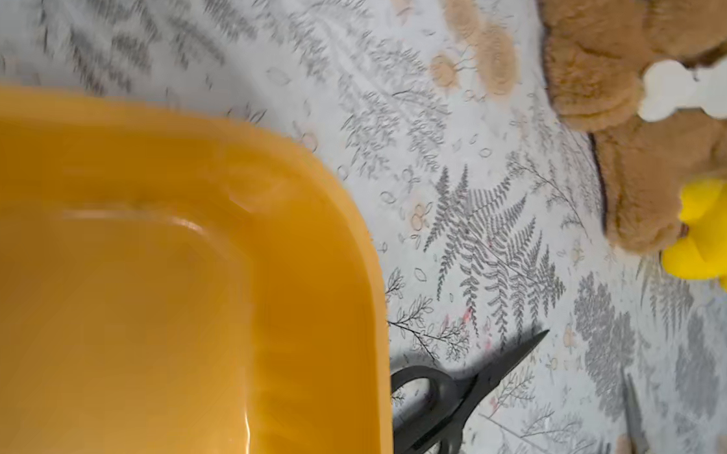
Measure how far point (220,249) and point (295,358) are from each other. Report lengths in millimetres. 48 millimeters
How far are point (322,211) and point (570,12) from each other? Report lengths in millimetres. 268 millimeters
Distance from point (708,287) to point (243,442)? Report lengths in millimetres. 612 millimeters
